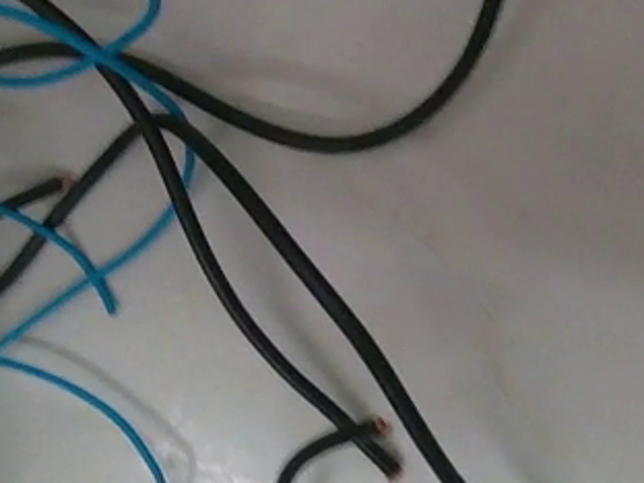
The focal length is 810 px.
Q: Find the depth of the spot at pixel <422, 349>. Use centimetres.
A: 15.1
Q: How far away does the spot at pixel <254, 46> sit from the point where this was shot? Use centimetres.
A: 15.4
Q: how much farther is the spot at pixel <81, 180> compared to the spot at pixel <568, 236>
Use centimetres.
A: 2.8
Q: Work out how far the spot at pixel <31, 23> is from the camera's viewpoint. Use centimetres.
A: 16.6
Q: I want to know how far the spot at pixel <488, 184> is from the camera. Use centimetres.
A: 14.4
